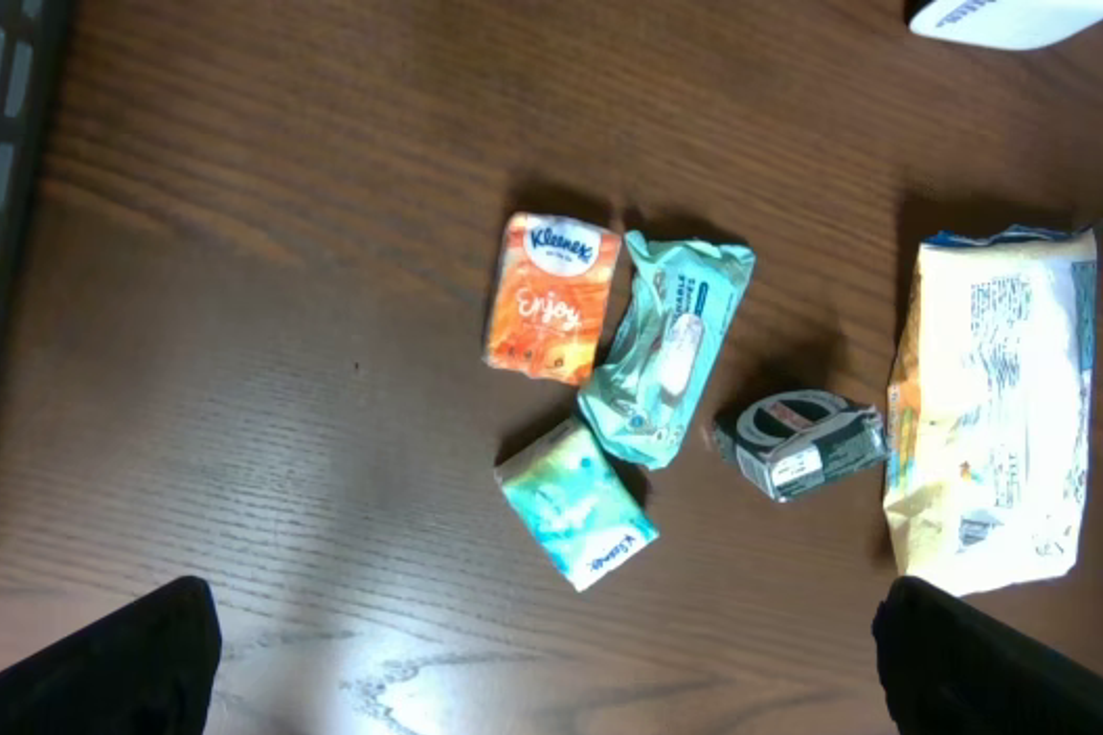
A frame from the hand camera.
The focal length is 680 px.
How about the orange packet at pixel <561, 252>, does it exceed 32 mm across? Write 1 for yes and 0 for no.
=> 1
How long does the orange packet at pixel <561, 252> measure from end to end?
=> ~74 mm
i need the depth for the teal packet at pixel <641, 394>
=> ~328 mm
